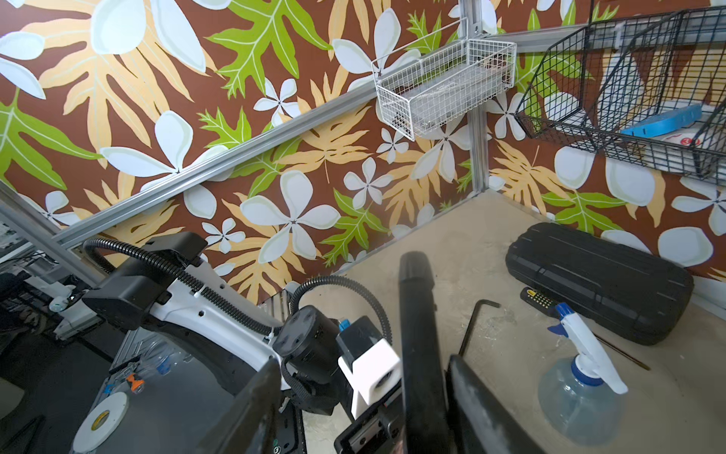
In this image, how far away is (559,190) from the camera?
0.623 metres

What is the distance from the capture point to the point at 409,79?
2.027 feet

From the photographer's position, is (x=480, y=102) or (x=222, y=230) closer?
(x=480, y=102)

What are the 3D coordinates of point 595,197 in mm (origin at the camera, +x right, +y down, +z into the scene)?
(504, -59, 548)

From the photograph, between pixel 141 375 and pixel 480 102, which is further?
pixel 141 375

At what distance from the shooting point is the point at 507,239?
65.7 centimetres

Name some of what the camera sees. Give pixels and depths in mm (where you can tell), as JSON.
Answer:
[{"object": "clear bluish bottle", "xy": [576, 397]}, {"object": "black spray nozzle", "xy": [415, 334]}, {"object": "black hex key", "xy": [471, 327], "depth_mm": 525}]

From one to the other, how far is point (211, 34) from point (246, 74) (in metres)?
0.078

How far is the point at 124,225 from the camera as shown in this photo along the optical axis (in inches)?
22.08

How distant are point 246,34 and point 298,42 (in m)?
0.097

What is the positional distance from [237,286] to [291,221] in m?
0.243

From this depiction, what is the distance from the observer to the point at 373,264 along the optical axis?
755 mm

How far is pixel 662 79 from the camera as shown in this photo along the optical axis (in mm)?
370

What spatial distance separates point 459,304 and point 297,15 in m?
0.656

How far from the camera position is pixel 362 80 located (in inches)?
23.62

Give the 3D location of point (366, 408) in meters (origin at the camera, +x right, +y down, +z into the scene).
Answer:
(0.005, 0.150, 0.225)

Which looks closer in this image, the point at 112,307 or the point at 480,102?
the point at 112,307

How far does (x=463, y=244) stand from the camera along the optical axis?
694mm
